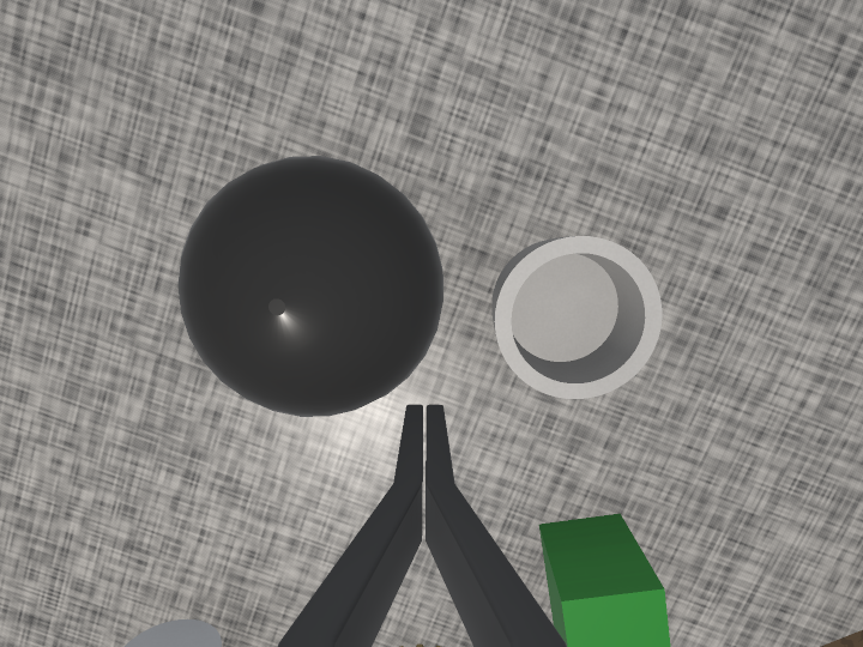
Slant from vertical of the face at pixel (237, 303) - 78°
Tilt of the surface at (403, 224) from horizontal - 63°
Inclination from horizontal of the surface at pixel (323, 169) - 63°
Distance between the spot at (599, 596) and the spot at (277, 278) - 12.1 centimeters
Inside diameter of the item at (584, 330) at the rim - 3.6 centimeters
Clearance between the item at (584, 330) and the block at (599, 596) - 5.3 centimeters
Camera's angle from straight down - 10°
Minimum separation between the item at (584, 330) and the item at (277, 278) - 1.5 centimeters
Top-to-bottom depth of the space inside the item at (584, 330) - 2.1 centimeters
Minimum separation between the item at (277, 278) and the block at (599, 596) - 7.6 centimeters
